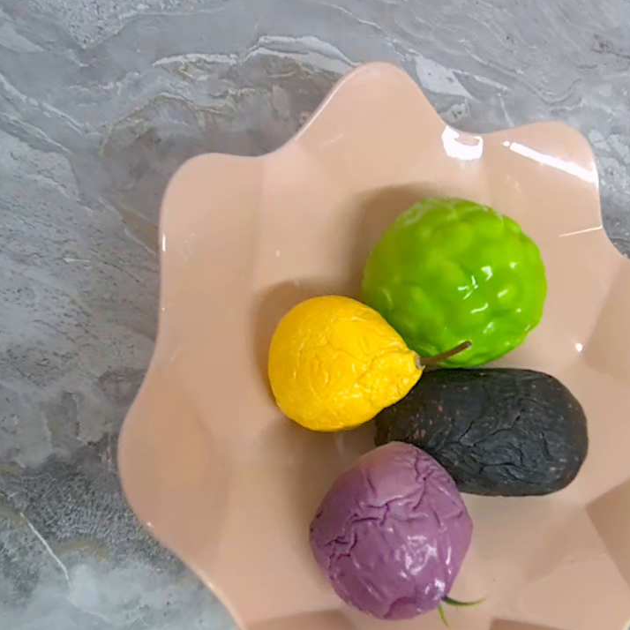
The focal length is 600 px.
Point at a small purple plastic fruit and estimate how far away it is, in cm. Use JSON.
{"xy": [389, 528], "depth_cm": 19.8}
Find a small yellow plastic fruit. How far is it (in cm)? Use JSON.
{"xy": [341, 365], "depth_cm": 22.0}
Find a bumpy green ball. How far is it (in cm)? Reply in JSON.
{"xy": [453, 277], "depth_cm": 22.1}
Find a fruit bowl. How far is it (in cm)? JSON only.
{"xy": [271, 226], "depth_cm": 24.7}
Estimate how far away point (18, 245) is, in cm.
24.9
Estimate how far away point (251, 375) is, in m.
0.245
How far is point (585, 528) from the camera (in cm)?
27.1
